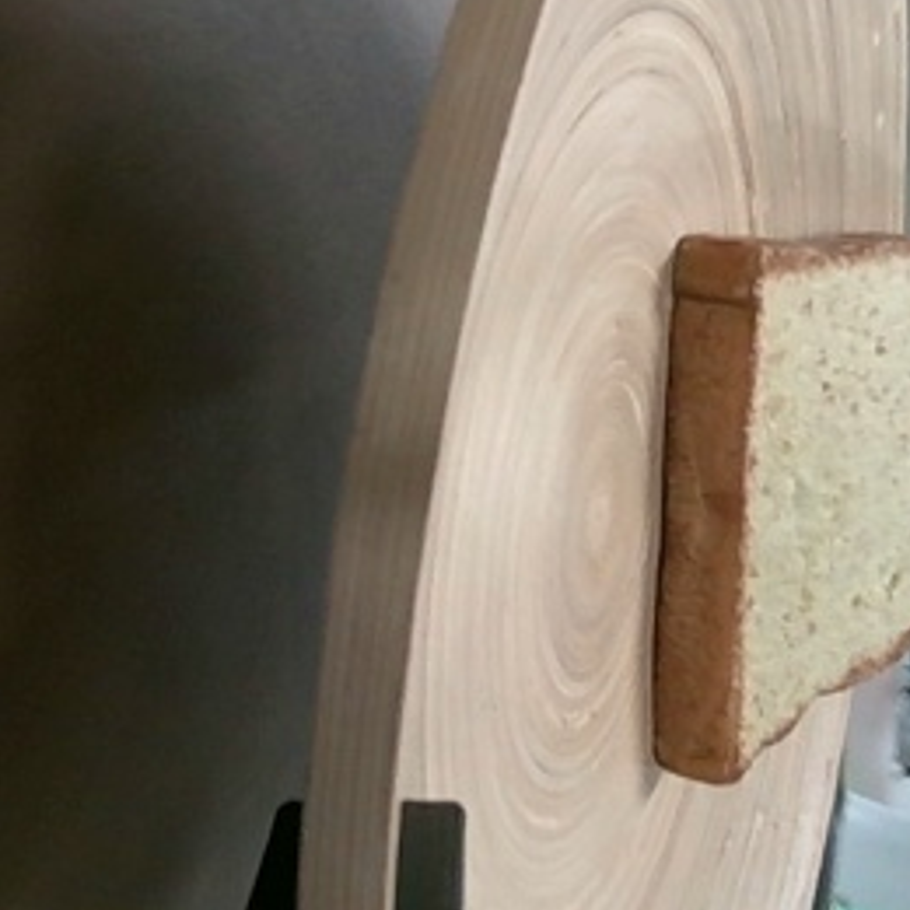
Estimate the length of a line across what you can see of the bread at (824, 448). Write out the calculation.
True size ~ 10.6 cm
Opposite edges: (812, 699), (835, 238)
Size in the image = sqrt((835 - 812)**2 + (699 - 238)**2) = 462 px
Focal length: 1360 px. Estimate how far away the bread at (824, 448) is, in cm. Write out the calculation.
Depth = focal length * true size / size in the image = 1360 * 10.6 / 462 = 31.2 cm
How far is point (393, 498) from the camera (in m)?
0.122
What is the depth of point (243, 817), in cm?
24.3
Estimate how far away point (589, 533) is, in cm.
25.0
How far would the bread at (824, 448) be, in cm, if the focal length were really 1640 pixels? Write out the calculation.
Depth = focal length * true size / size in the image = 1640 * 10.6 / 462 = 37.6 cm
